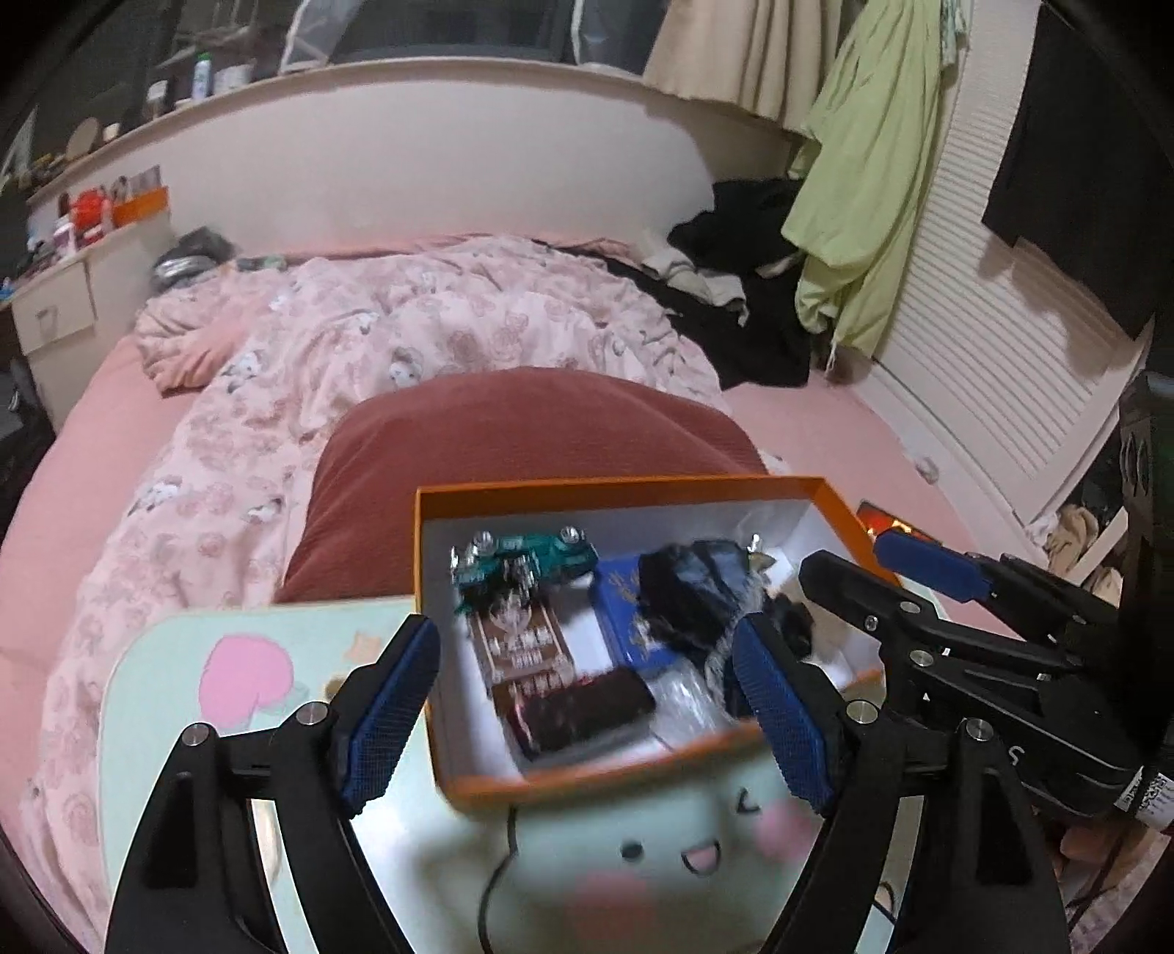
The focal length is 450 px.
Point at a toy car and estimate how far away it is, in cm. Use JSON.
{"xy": [495, 568], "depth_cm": 19.4}
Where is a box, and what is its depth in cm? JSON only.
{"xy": [629, 514], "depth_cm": 22.5}
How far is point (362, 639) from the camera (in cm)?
19.7
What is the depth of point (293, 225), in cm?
84.9
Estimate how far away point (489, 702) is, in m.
0.18
